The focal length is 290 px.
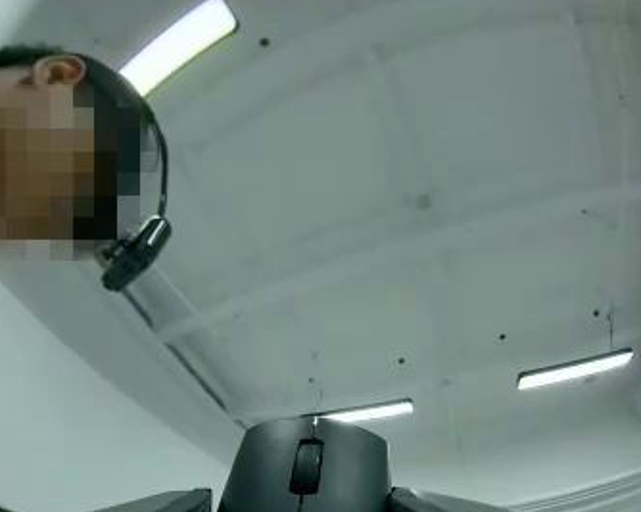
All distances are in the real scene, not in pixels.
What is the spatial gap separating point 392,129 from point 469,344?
2.15 meters

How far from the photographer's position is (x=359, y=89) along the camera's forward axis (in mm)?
1990

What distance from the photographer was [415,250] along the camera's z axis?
2.27 m

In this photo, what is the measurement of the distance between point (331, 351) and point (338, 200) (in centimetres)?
159.3

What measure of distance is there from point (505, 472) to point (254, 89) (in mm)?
4502

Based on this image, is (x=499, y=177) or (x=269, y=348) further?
(x=269, y=348)

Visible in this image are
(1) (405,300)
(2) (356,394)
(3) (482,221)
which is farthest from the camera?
(2) (356,394)

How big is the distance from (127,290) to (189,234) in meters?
1.06

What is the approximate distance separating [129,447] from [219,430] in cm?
146.6

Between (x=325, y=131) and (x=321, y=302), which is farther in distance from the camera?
(x=321, y=302)

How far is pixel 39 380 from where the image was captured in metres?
1.46

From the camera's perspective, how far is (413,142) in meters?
2.10

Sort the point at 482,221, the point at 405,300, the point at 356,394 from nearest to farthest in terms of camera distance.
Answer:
the point at 482,221
the point at 405,300
the point at 356,394

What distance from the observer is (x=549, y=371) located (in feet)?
6.77

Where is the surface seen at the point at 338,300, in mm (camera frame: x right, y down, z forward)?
(173, 405, 2704)

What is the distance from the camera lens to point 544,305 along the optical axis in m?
2.47

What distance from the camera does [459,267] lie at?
2.44 meters

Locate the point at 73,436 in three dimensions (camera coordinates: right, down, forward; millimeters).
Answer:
(-1904, 1234, 1464)

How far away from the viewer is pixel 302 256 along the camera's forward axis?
2567 millimetres

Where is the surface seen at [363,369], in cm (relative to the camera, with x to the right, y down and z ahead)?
(50.1, 123.7, 304.7)

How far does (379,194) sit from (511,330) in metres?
1.92

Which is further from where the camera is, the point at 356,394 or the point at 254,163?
the point at 356,394

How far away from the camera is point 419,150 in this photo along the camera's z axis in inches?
83.65
